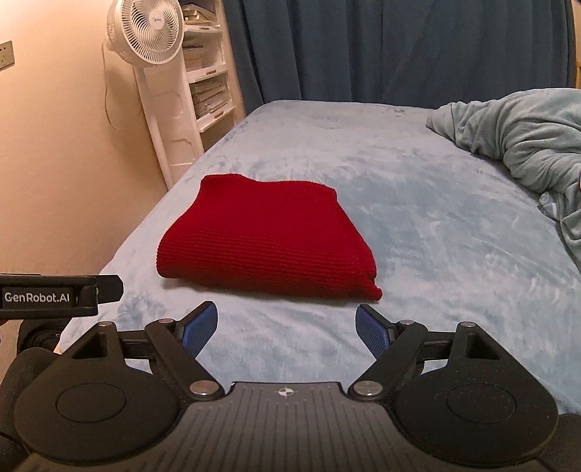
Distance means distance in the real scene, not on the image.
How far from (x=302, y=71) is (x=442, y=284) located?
51.74 inches

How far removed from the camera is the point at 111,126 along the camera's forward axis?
876mm

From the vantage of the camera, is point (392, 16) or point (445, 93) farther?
point (445, 93)

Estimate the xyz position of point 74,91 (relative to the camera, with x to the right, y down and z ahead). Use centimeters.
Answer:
(-75.2, -51.4, 64.9)

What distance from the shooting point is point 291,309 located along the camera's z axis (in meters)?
0.365

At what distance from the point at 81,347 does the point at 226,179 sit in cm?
45.9

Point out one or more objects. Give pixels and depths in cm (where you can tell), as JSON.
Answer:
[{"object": "crumpled pale blue blanket", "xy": [519, 142]}, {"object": "white standing fan", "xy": [148, 30], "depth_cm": 61.0}]

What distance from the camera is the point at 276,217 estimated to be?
0.411m

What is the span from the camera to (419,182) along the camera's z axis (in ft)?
2.066

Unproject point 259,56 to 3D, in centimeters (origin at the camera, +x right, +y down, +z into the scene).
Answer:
(-15.9, -94.9, 123.3)

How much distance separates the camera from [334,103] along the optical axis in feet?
4.195

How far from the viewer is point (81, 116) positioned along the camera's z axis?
71.0cm

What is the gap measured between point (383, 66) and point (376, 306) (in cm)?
134.3

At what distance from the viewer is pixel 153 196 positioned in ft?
3.981

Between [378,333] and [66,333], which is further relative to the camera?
[66,333]

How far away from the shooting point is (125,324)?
34.4cm

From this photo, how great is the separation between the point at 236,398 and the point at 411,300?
1.204ft

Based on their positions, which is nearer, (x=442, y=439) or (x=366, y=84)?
(x=442, y=439)
